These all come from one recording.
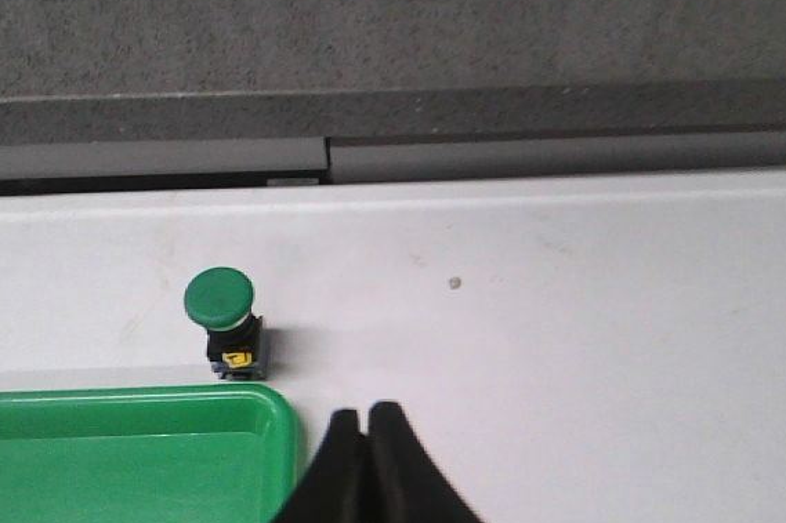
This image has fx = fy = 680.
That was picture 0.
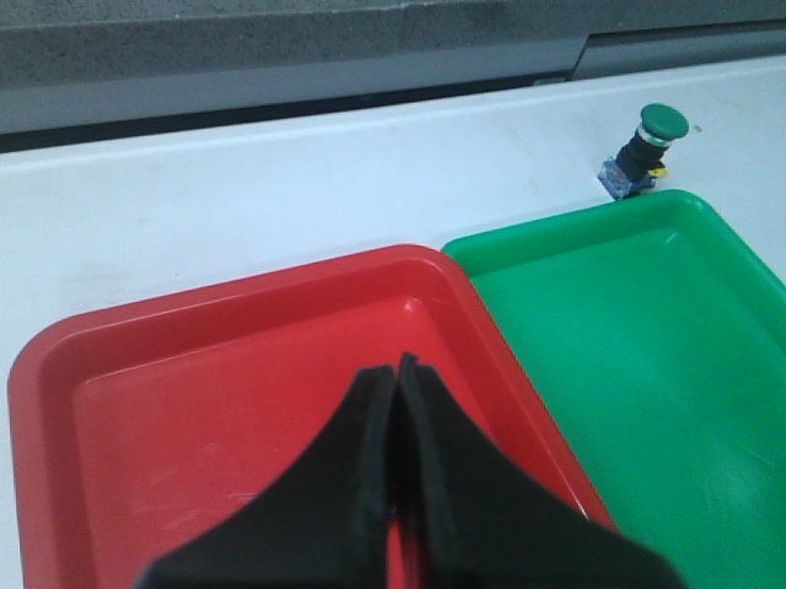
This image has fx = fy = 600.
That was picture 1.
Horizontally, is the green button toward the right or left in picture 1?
Right.
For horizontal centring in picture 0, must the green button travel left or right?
Right.
